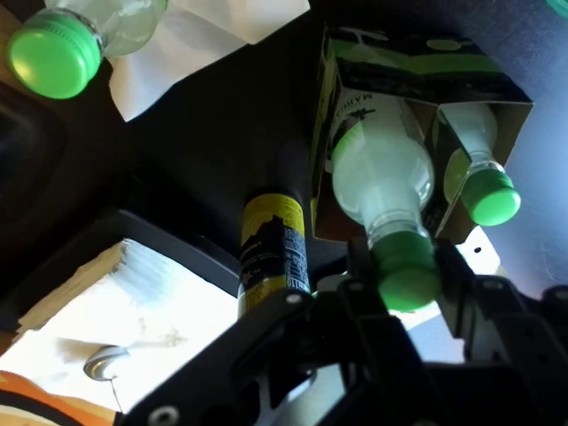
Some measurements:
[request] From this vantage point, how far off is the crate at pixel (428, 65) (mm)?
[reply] 263
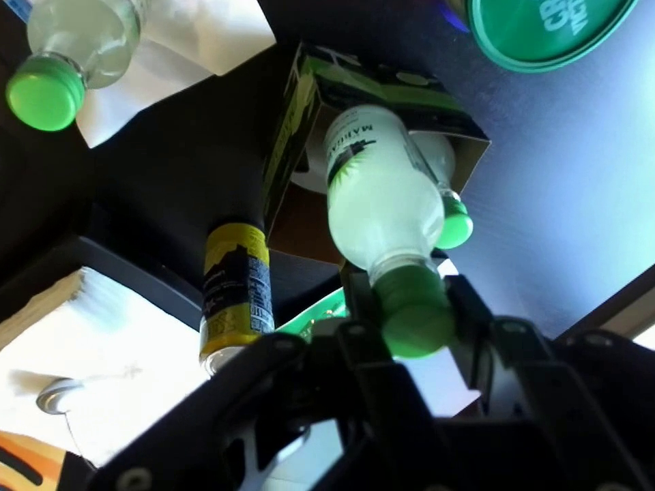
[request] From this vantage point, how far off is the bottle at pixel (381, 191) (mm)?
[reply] 197
